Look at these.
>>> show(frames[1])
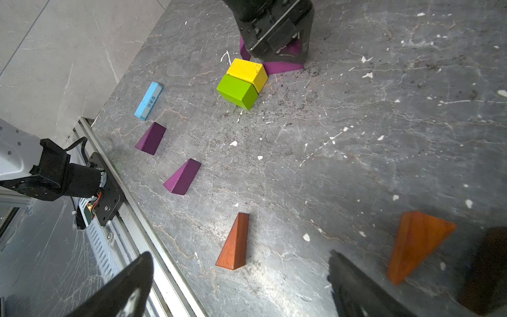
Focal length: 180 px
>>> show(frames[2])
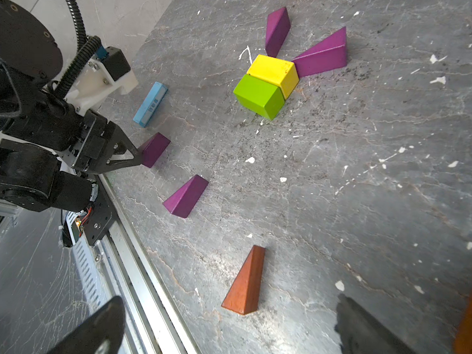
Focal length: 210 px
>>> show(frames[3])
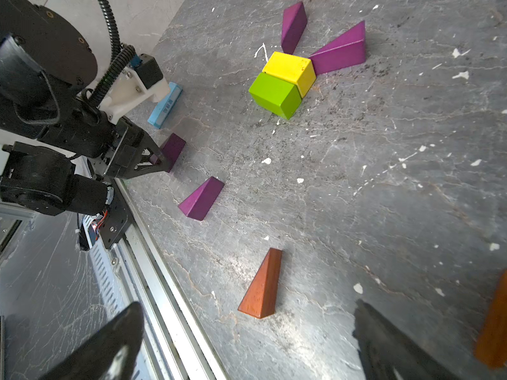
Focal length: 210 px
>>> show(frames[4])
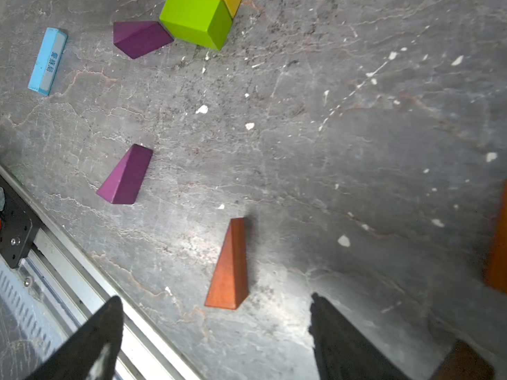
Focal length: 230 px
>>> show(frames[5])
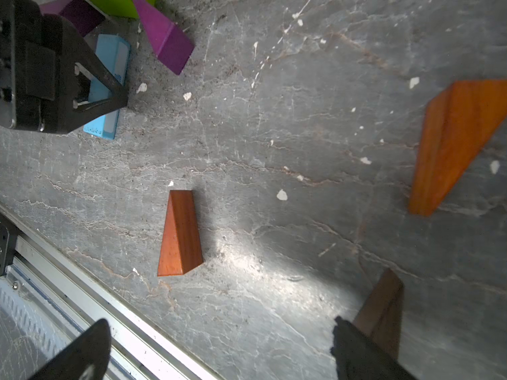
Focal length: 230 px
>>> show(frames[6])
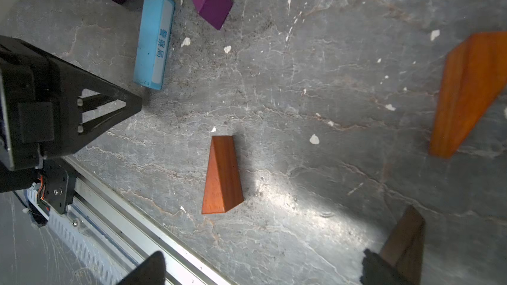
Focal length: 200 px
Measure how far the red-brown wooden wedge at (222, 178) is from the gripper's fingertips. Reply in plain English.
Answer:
3.3 in.
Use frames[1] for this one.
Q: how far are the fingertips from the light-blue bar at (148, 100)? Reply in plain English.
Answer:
Roughly 16.4 in.
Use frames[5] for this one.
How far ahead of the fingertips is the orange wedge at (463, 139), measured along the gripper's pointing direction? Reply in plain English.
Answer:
Roughly 1.6 in ahead of the tips.
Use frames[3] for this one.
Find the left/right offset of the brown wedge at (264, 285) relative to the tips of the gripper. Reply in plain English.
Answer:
Approximately 0.4 in to the right.
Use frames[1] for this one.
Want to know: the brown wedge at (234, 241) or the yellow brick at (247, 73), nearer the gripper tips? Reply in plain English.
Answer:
The brown wedge — that one's closer.
